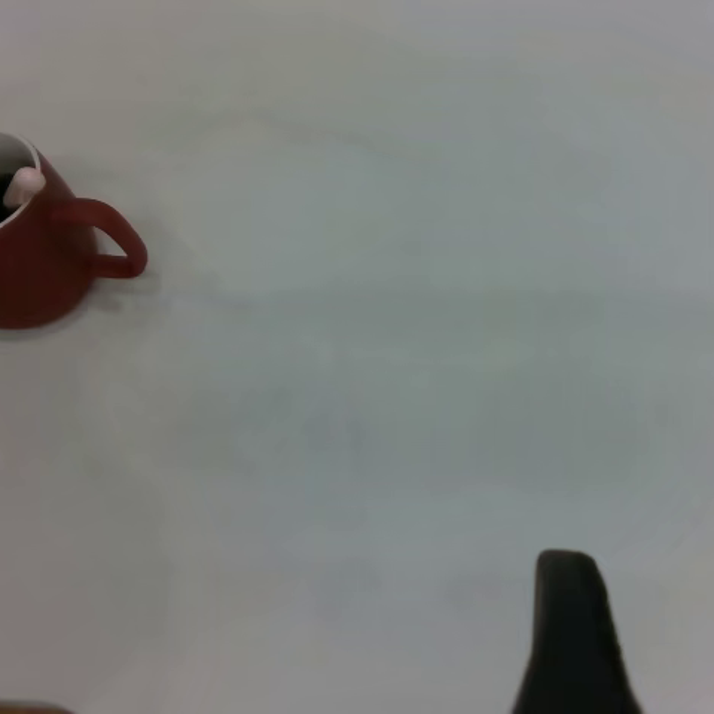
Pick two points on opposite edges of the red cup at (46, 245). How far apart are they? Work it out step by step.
Physical span ≈ 10.1 cm
Opposite edges: (46, 158), (46, 323)
Span in the image = 323 − 158 = 165 px
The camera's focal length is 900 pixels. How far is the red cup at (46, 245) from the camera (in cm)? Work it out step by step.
Distance from the camera = focal length × physical span ÷ span in the image = 900 × 10.1 ÷ 165 = 55.1 cm
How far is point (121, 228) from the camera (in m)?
0.526
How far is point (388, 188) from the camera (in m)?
0.601
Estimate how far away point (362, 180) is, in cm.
60.4
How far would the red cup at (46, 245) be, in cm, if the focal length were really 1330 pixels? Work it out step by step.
Distance from the camera = focal length × physical span ÷ span in the image = 1330 × 10.1 ÷ 165 = 81.4 cm
